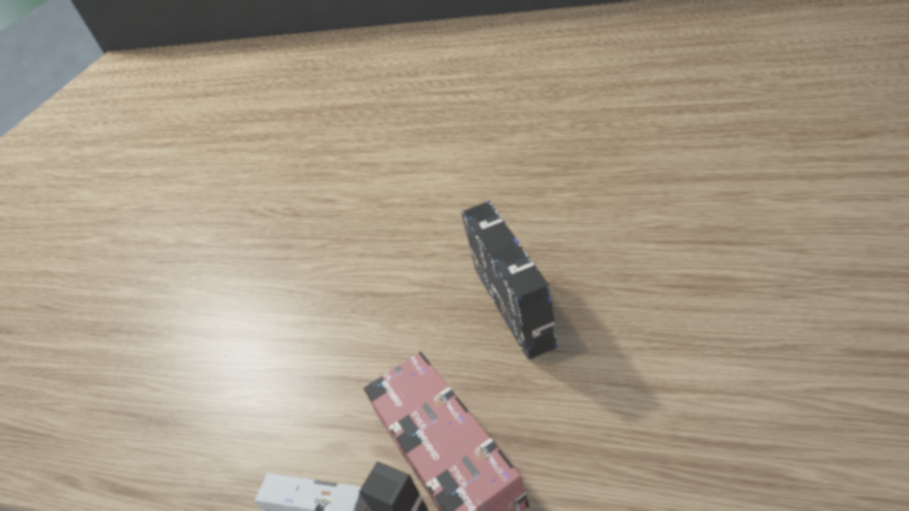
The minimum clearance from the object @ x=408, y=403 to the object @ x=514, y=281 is 7.9 cm.
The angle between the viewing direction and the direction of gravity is 47 degrees.
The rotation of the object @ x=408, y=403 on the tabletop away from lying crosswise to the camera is 57 degrees.
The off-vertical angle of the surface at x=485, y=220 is 90 degrees.
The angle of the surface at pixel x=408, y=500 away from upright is 0 degrees.
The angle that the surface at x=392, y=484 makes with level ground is 1 degree.
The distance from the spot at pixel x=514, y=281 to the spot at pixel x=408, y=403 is 13.0 cm.
